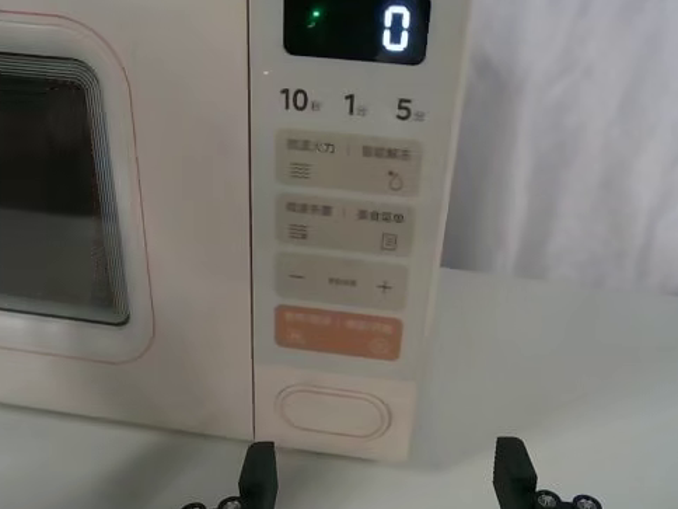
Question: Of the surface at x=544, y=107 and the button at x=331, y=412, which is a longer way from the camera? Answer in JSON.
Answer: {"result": "surface at x=544, y=107"}

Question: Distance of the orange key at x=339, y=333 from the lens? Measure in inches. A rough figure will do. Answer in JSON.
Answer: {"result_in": 10}

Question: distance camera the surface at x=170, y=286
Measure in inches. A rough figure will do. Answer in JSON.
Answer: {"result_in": 10}

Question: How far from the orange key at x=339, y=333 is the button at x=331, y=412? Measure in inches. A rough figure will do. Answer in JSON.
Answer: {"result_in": 2}

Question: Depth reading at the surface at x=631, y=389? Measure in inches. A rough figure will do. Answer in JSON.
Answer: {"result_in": 15}

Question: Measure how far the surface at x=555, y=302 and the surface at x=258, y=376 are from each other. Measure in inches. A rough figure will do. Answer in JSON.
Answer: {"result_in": 12}

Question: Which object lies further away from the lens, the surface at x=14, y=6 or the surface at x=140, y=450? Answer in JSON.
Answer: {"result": "surface at x=140, y=450"}

